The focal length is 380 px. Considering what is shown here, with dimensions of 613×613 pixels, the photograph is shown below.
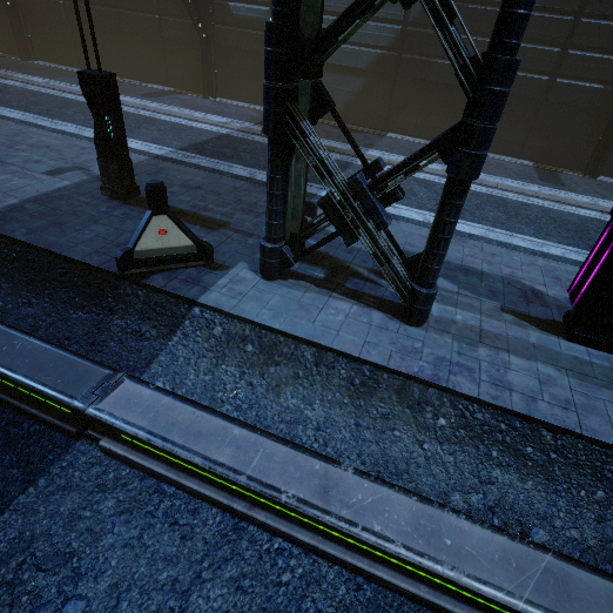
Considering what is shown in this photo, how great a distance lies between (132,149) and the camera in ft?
37.2

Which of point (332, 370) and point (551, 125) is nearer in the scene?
point (332, 370)

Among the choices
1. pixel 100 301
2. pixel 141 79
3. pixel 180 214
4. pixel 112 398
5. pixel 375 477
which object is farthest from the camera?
pixel 141 79

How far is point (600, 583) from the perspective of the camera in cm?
368

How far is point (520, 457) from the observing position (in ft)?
15.8

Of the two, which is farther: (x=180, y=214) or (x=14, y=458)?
(x=180, y=214)

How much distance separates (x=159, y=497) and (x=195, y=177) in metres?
7.94

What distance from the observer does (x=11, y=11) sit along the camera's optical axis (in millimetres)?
20294

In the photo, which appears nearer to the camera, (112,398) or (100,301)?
(112,398)

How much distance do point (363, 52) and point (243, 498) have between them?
17.4 m

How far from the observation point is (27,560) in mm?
4139

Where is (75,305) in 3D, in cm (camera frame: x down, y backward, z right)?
(-3, -659, -390)

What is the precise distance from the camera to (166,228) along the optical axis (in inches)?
259

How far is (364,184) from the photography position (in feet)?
16.8

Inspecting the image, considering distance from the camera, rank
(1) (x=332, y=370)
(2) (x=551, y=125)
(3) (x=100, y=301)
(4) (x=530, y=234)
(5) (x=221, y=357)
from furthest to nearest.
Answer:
(2) (x=551, y=125), (4) (x=530, y=234), (3) (x=100, y=301), (5) (x=221, y=357), (1) (x=332, y=370)

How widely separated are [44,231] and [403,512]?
7581 mm

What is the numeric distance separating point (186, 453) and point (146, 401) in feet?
3.14

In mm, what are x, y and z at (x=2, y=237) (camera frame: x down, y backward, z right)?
(-1272, -7052, -5502)

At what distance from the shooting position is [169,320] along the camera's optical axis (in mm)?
6167

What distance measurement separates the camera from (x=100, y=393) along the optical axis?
492cm

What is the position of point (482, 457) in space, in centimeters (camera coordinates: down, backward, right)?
(197, -492, 232)

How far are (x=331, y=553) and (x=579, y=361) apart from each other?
4580 mm

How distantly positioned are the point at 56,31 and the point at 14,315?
894 inches
